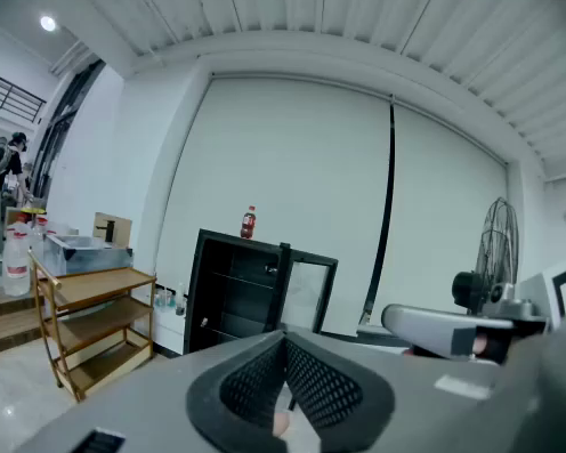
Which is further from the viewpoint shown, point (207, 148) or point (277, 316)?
point (207, 148)

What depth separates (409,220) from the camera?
1158 mm

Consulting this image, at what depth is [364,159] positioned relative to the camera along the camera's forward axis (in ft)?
4.134

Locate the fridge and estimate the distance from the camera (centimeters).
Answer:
(235, 294), 91.1 centimeters

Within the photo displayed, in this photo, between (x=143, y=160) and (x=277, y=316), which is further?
(x=143, y=160)

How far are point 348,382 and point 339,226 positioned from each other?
120.8 centimetres

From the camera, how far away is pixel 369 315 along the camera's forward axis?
3.642 feet

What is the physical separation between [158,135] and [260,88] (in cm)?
100.3

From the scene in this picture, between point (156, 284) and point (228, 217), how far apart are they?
0.862 metres

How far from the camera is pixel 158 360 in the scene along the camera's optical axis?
0.889 m

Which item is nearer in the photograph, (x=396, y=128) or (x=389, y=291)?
(x=389, y=291)

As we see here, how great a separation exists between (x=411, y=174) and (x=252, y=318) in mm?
1590

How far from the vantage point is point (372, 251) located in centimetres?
116.9

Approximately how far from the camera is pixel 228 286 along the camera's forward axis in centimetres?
91.9

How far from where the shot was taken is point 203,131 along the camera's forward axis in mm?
1375

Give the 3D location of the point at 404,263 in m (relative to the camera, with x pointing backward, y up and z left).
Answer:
(-1.108, -0.249, -0.901)

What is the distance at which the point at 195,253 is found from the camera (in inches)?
25.75

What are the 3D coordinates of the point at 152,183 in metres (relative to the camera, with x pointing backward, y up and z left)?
(-1.124, 0.357, 0.990)
